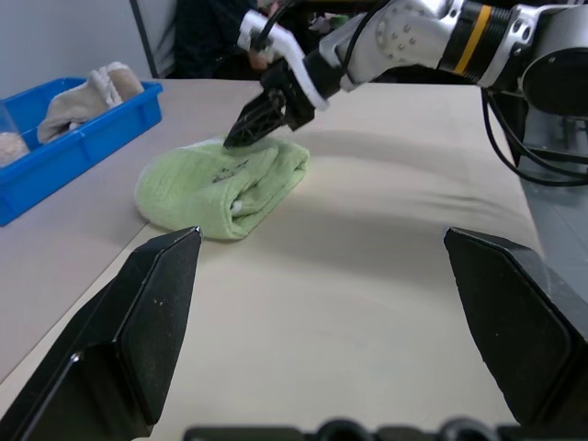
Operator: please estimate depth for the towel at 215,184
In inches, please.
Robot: roughly 14.0 in
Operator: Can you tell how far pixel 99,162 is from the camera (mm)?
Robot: roughly 524 mm
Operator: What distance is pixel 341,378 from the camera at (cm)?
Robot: roughly 23.1 cm
